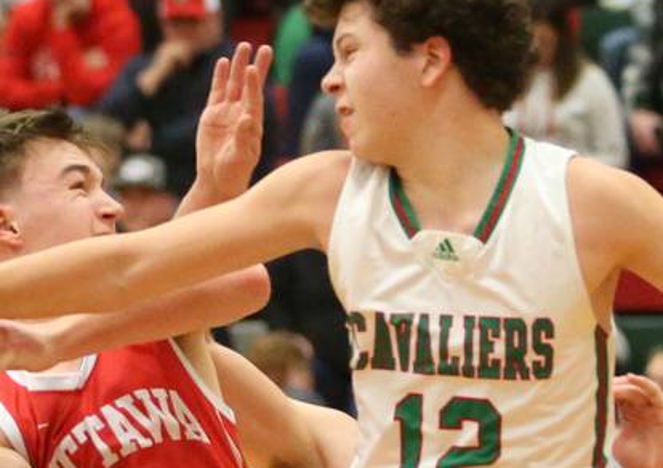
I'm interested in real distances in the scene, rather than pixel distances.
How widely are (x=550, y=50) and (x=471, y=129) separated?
22.0 feet

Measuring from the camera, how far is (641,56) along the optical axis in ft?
37.8

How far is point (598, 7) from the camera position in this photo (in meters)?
12.8

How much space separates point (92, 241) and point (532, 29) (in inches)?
37.6

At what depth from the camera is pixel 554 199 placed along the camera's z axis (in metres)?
4.28

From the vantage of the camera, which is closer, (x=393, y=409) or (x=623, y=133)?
(x=393, y=409)

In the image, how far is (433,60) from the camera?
14.3ft

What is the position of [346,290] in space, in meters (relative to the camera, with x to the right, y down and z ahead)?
(0.03, 0.11, 4.38)

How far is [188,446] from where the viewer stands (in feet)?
15.7

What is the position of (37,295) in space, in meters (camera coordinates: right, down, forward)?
(-0.55, 0.12, 4.33)

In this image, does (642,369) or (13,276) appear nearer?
(13,276)

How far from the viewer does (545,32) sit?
36.1ft

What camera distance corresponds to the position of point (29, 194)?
4.90 meters

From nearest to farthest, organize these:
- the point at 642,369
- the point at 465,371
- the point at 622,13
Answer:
1. the point at 465,371
2. the point at 642,369
3. the point at 622,13

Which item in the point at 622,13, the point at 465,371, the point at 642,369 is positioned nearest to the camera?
the point at 465,371

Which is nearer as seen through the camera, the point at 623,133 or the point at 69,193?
the point at 69,193

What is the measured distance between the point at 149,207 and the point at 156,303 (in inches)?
249

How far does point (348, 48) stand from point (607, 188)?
570mm

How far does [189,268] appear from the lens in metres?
4.37

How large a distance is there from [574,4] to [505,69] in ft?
26.9

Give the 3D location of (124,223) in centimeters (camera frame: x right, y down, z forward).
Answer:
(-95, -5, 1068)

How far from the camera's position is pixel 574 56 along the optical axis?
36.4ft

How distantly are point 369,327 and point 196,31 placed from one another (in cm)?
781
